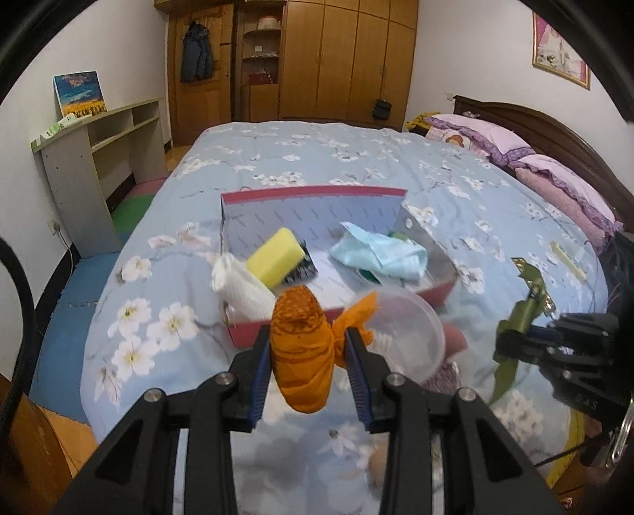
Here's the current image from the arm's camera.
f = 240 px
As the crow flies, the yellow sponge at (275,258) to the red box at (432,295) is 0.190 m.
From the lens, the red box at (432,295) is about 0.261 m away.
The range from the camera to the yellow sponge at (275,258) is 0.265 m.
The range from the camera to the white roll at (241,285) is 0.221 m.
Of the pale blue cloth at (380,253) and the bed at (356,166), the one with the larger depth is the bed.
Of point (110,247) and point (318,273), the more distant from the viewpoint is point (110,247).
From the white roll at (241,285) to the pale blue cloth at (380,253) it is 0.160 m.
